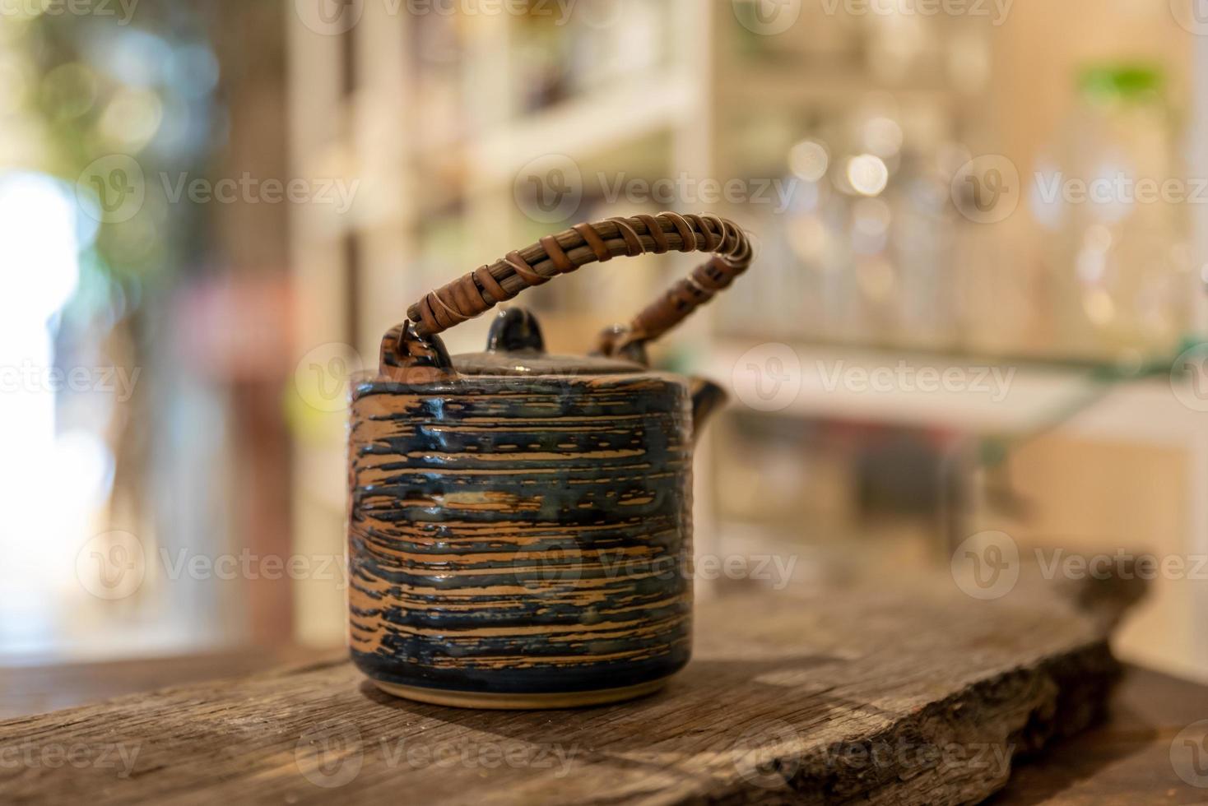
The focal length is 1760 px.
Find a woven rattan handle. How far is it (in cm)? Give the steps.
Pixel: (598, 248)
Edge pixels: (407, 309), (750, 248)
Size in the image = sqrt((750 - 407)^2 + (309 - 248)^2) = 348 px
Real size ≈ 11.1 cm
Depth = focal length * real size / size in the image = 1760 * 11.1 / 348 = 56.1 cm
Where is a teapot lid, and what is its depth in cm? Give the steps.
Pixel: (531, 354)
Edge pixels: (454, 356), (648, 368)
Size in the image = sqrt((648 - 454)^2 + (368 - 356)^2) = 194 px
Real size ≈ 6.6 cm
Depth = focal length * real size / size in the image = 1760 * 6.6 / 194 = 59.9 cm
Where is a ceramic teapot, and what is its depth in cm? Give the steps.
Pixel: (529, 488)
Edge pixels: (457, 705), (620, 220)
Size in the image = sqrt((620 - 457)^2 + (705 - 220)^2) = 512 px
Real size ≈ 16.9 cm
Depth = focal length * real size / size in the image = 1760 * 16.9 / 512 = 58.1 cm
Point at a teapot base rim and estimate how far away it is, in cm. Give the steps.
Pixel: (521, 699)
Edge pixels: (374, 684), (673, 674)
Size in the image = sqrt((673 - 374)^2 + (684 - 674)^2) = 299 px
Real size ≈ 10.0 cm
Depth = focal length * real size / size in the image = 1760 * 10.0 / 299 = 58.9 cm
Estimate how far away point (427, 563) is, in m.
0.58
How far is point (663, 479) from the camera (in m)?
0.60
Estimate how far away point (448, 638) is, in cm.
57.6
